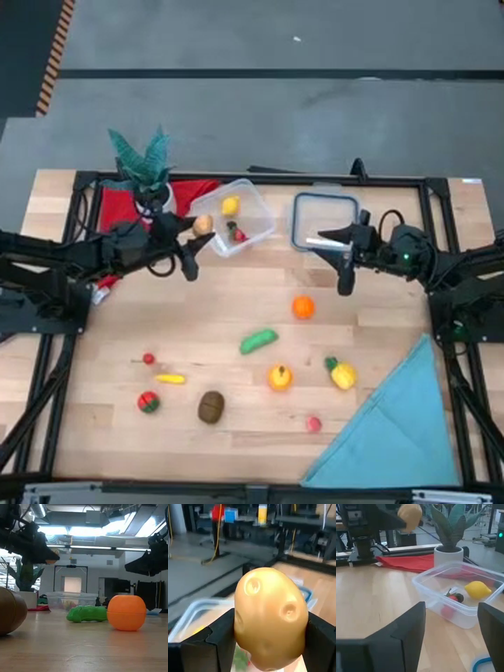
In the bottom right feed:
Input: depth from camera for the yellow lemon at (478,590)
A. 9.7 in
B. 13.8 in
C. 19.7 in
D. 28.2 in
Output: B.
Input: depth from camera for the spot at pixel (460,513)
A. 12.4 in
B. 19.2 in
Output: B.
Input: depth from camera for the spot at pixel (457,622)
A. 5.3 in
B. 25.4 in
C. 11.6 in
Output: C.
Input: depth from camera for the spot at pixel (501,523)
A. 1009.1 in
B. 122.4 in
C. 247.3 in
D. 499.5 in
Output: B.
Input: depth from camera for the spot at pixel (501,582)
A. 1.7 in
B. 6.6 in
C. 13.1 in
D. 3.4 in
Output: C.
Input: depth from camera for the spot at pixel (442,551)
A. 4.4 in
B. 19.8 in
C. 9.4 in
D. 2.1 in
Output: B.
